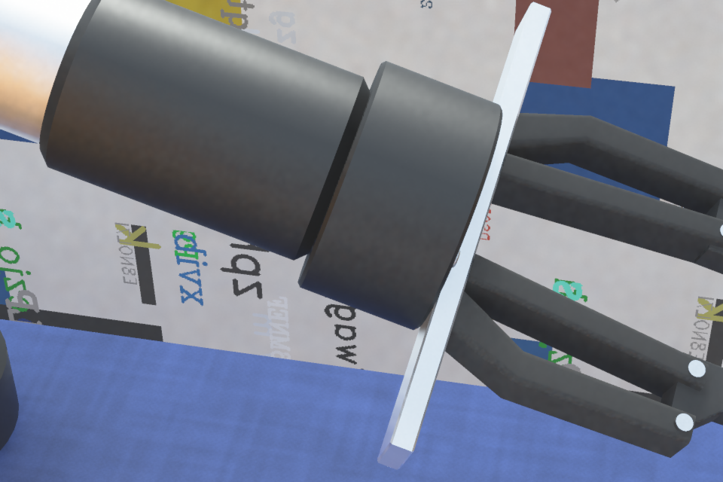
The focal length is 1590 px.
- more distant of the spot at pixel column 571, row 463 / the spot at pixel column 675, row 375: the spot at pixel column 571, row 463
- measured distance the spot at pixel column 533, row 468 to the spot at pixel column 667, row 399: 0.161 m
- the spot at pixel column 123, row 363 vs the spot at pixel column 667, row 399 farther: the spot at pixel column 123, row 363
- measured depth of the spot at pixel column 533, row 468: 0.557 m
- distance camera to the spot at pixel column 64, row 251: 0.908 m
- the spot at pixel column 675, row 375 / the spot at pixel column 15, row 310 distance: 0.620 m
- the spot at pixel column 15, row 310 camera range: 0.949 m
